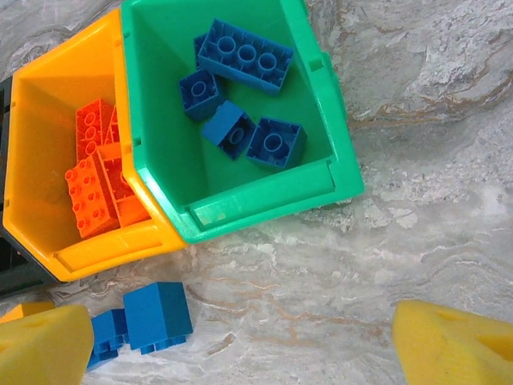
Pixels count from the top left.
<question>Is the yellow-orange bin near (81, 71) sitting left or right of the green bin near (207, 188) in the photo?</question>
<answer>left</answer>
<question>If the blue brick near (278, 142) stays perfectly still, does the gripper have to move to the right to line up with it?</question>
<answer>yes</answer>
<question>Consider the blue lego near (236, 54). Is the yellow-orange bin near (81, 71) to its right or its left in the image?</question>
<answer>left</answer>
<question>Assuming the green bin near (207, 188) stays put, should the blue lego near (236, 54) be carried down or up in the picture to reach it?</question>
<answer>down</answer>
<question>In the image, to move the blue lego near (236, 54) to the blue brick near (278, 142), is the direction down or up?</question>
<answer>down</answer>
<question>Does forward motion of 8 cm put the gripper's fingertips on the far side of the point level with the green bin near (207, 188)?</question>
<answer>no</answer>
